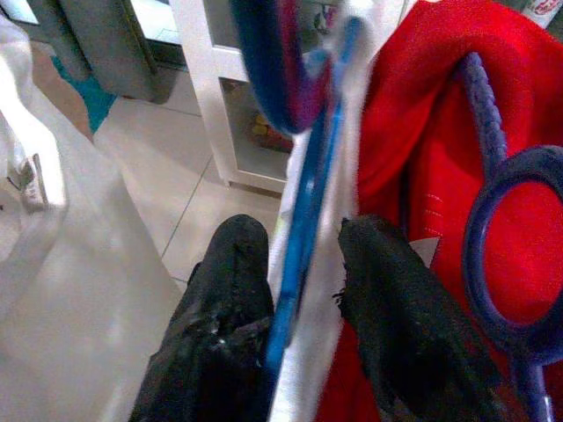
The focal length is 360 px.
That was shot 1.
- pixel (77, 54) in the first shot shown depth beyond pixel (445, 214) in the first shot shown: 761 mm.
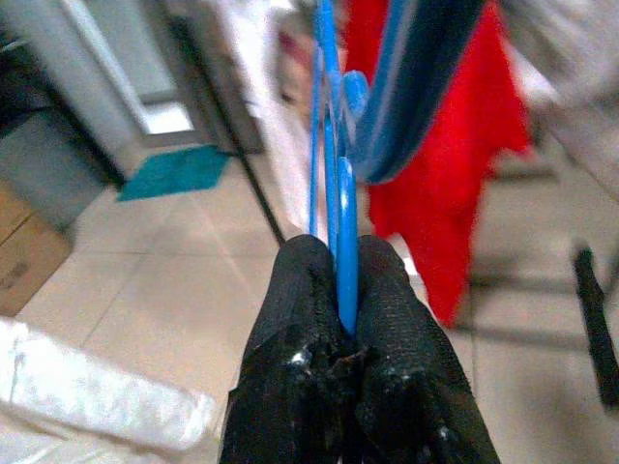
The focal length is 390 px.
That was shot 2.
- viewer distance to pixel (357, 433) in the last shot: 61 mm.
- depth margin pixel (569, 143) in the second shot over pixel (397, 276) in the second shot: 401 mm.
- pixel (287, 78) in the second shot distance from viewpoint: 470 mm.
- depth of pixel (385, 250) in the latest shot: 86 mm.
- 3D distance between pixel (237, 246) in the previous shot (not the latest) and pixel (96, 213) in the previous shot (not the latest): 305 mm.
